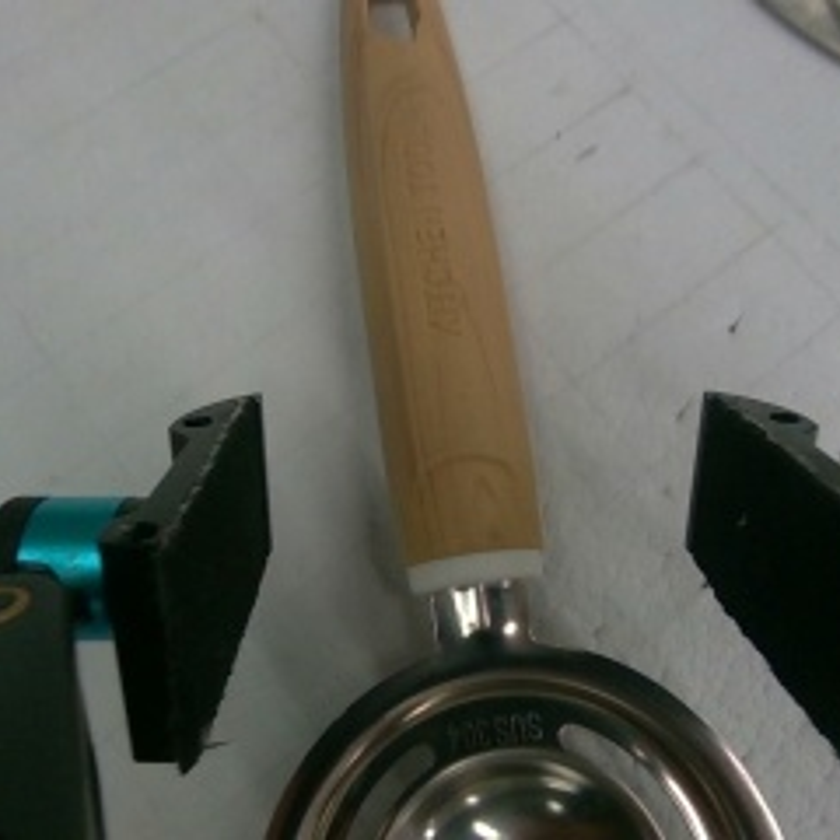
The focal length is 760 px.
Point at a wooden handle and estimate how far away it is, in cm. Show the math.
Pixel: (456, 446)
Edges: (364, 298), (499, 278)
Apparent span = sqrt((499 - 364)^2 + (298 - 278)^2) = 136 px
True span ≈ 2.1 cm
Distance = focal length * true span / apparent span = 760 * 2.1 / 136 = 11.7 cm
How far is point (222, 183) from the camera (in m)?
0.141
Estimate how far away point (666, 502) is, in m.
0.127
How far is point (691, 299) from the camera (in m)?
0.136
